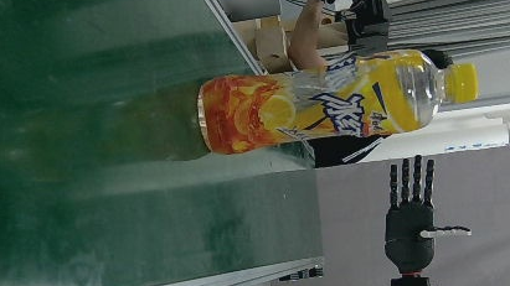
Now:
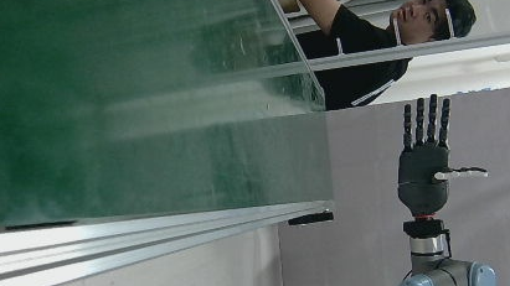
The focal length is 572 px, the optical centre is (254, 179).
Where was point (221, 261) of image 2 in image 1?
out of view
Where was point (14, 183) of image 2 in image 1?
[12, 280]
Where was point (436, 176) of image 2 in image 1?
[421, 234]
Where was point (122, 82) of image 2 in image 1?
[106, 181]
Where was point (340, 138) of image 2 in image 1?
[331, 194]
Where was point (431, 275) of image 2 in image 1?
out of view
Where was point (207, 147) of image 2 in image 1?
[186, 224]
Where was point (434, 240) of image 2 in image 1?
out of view
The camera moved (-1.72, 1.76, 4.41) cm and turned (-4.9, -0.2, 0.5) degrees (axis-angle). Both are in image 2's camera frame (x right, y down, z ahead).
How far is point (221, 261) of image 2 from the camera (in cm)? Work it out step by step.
In image 1: out of view, so can't triangulate
Estimated depth ≈ 110.2 cm
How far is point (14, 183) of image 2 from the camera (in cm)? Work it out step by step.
In image 1: (12, 280)
Lens distortion: small
Without the rotation = (12, 280) rotated by (4.9, 0.2, -0.5) degrees = (18, 232)
Disparity in y = 232 − 183 = 49 px
Pixels from centre = 232 − 179 = 53 px
Depth = (focal length × move down − pixels from centre × move ahead) / disparity = (572 × 1.76 − 53 × 4.41) / 49 = (1006.72 − 233.73) / 49 = 772.99 / 49 = 15.8 cm
